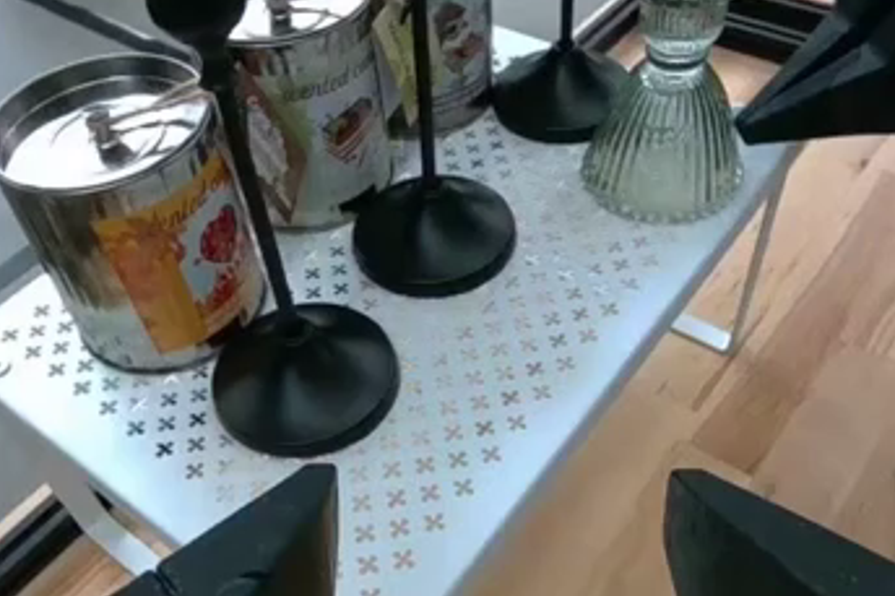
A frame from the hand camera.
Prompt: If someone looks at this photo as it is, which side, left or right, should they search for the tins at 110,206?
Response: left

Prompt: If you ran np.flipud on the photo, which side would the tins at 110,206 appear on, left or right?
Response: left

